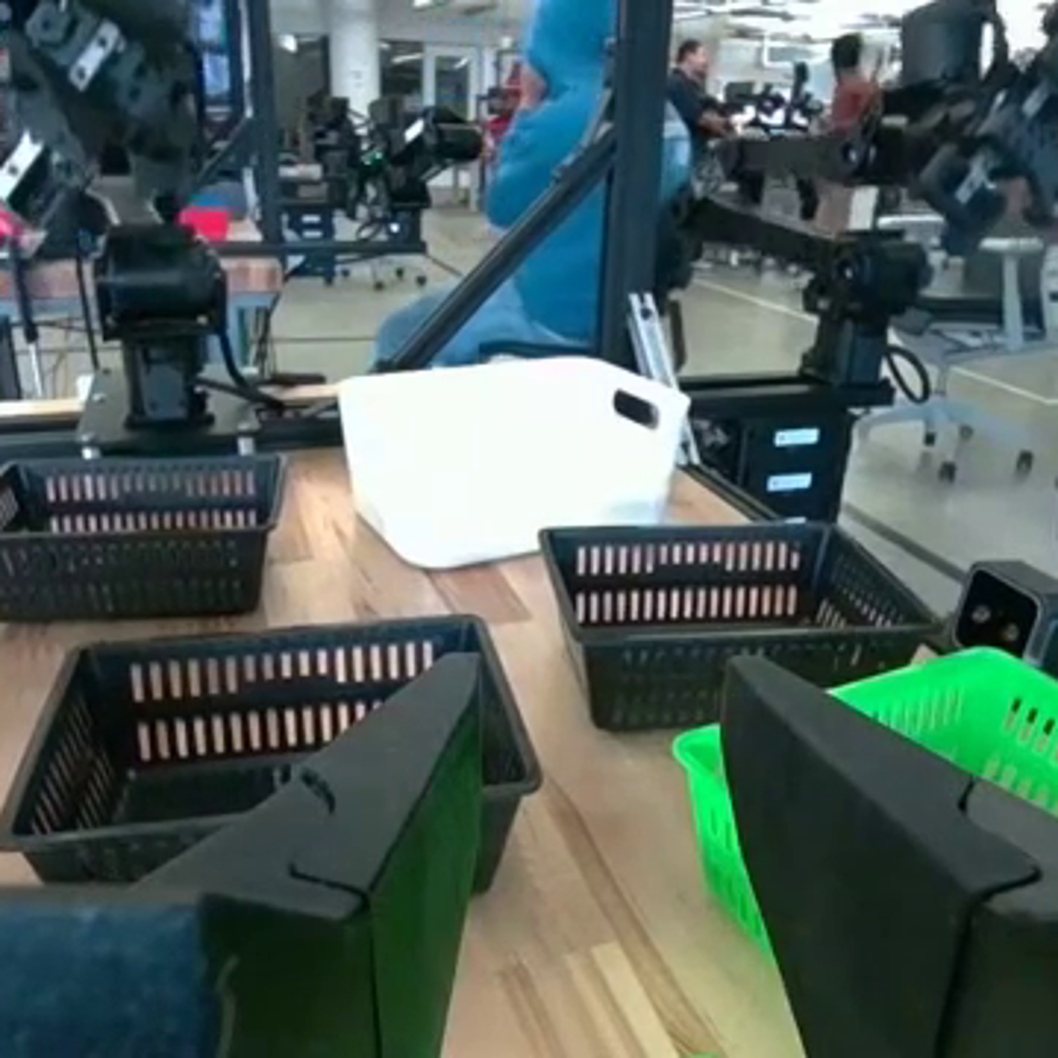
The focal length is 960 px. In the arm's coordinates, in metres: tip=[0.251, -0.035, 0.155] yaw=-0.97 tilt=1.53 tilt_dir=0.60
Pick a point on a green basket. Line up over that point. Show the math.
Green basket: at (1038, 739)
Spot straight below the gripper: below the picture
Gap right in the picture ≈ 0.180 m
Gap up in the picture ≈ 0.200 m
Picture right, in the arm's axes = (cos(yaw), sin(yaw)) = (cos(-0.97), sin(-0.97)) = (0.565, -0.825)
Picture up, in the arm's axes = (-sin(yaw), cos(yaw)) = (0.825, 0.565)
Move = gap right · picture right + gap up · picture up = 0.180 · (0.565, -0.825) + 0.200 · (0.825, 0.565) = (0.267, -0.036) m
Goal = tip + move = (0.251, -0.035) + (0.267, -0.036) = (0.518, -0.071) m
Length of the move = √(0.267² + (-0.036)²) = 0.269 m
Lined up before moving (within 0.02 m)? 0.269 ≥ 0.02, so no
